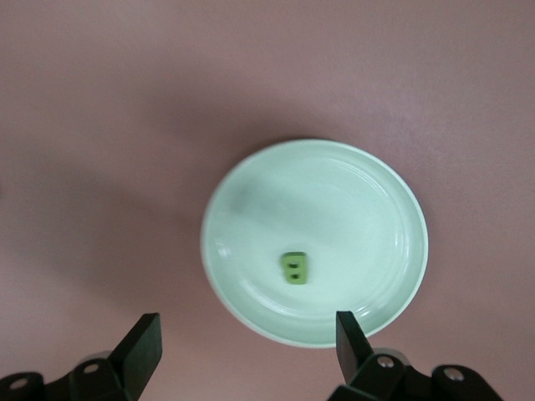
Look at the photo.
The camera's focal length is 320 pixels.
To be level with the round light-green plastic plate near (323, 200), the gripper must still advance 0.13 m.
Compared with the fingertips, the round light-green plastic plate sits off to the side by 0.06 m to the right.
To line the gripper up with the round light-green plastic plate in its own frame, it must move 0.05 m up.
